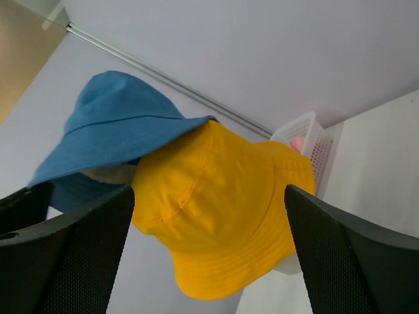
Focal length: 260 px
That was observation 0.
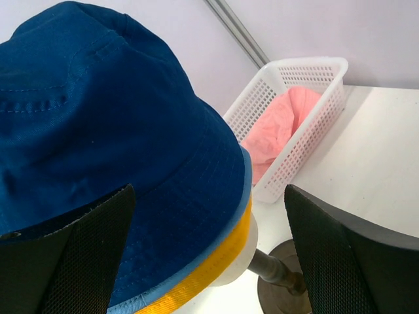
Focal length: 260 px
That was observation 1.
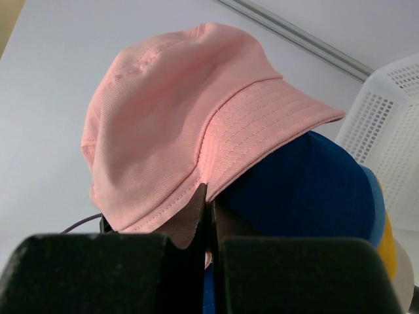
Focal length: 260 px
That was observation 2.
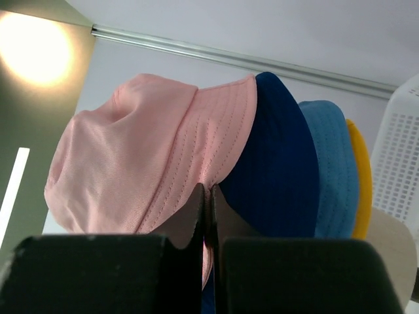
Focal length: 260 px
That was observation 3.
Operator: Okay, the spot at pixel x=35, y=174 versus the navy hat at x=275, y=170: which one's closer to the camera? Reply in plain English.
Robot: Pretty sure it's the navy hat at x=275, y=170.
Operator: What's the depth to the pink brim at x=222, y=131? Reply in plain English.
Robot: It's about 149 mm away.
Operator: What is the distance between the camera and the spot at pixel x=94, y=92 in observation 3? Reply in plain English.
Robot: That's 781 mm.
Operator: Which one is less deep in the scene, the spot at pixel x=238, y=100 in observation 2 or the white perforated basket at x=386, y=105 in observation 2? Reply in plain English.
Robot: The spot at pixel x=238, y=100 in observation 2 is closer.
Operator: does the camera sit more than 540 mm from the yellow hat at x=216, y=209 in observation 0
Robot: no
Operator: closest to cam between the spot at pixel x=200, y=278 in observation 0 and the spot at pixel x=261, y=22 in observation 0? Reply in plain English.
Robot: Closer: the spot at pixel x=200, y=278 in observation 0
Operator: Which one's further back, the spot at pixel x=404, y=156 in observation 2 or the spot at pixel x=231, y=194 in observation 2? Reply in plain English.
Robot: The spot at pixel x=404, y=156 in observation 2, by depth.
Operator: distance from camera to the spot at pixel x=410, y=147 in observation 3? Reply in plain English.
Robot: Roughly 538 mm.
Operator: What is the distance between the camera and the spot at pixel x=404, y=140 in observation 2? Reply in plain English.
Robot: Around 561 mm.
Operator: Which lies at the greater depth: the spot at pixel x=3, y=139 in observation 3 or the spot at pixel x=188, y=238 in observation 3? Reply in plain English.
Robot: That's the spot at pixel x=3, y=139 in observation 3.
